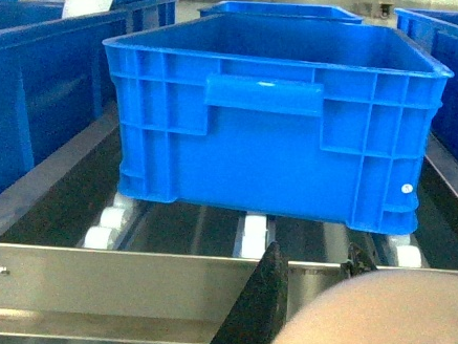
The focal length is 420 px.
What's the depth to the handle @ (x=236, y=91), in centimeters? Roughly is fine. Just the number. 36
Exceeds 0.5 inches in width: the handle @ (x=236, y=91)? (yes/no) yes
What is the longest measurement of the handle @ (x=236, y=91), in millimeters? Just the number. 102
